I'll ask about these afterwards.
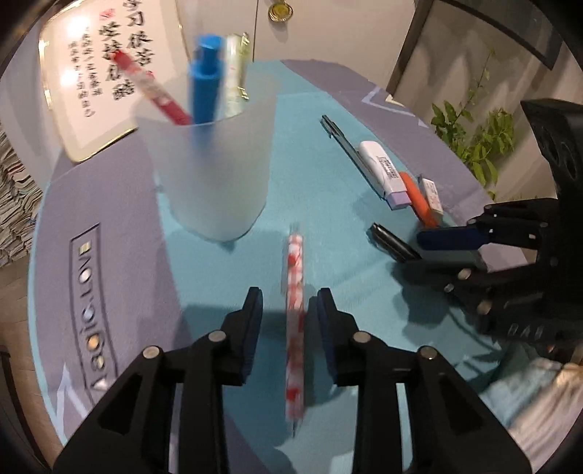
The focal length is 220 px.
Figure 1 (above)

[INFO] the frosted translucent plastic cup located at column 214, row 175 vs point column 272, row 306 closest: The frosted translucent plastic cup located at column 214, row 175.
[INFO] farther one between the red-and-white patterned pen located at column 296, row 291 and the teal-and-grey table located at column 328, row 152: The teal-and-grey table.
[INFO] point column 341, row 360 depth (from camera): 6.8cm.
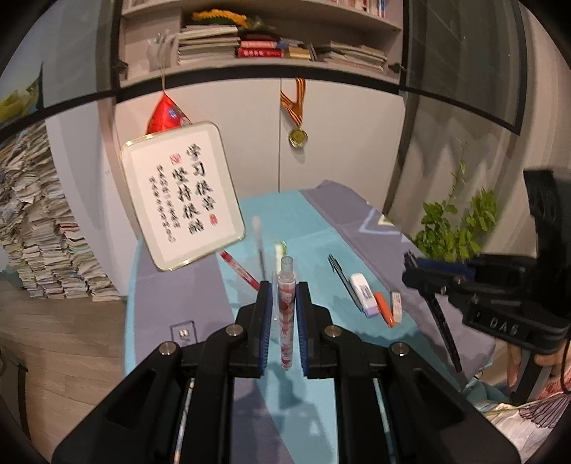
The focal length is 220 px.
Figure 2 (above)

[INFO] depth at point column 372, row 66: 66.9cm.
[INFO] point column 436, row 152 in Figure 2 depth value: 70.0cm.
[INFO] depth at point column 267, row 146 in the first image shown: 11.6cm.
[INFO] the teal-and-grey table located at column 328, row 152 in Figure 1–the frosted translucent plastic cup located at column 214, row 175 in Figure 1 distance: 14.8cm.
